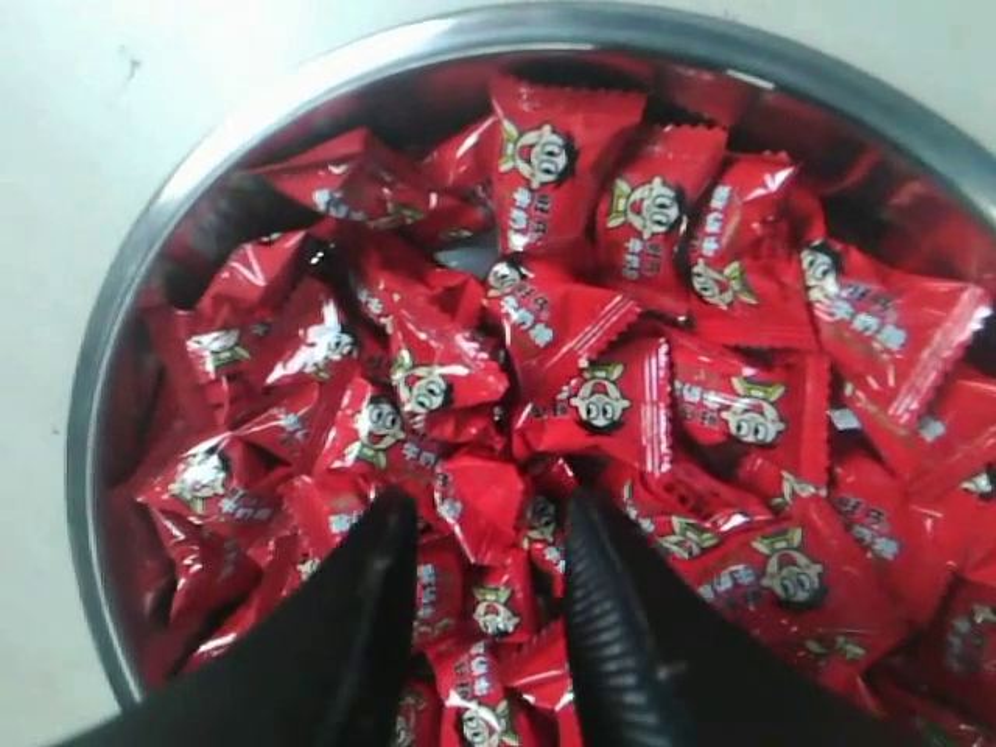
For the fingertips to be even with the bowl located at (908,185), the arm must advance 34 mm.
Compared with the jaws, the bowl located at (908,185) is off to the right.
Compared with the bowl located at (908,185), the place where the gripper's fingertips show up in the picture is lower.
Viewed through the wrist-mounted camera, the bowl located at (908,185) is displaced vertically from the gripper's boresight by 50 mm up.
